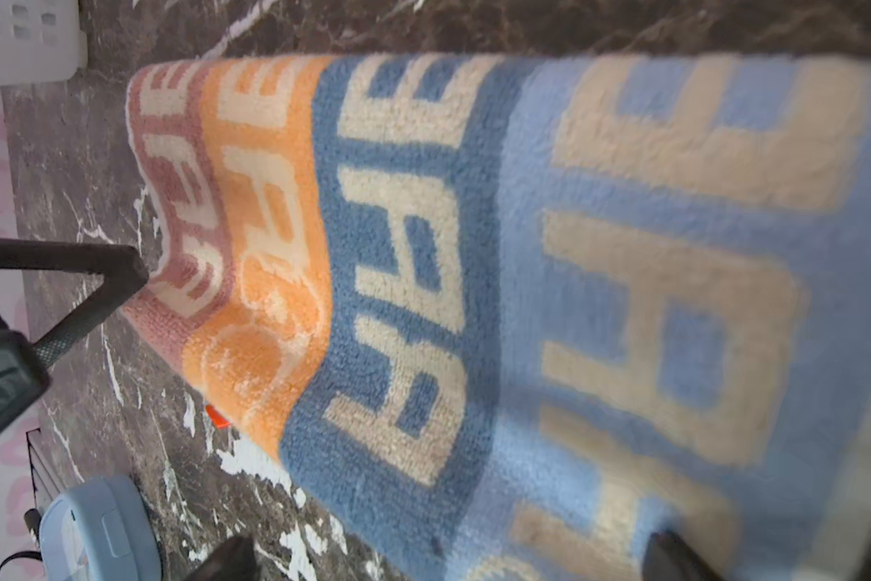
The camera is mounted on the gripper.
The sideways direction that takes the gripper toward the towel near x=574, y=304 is right.
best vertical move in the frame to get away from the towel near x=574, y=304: down
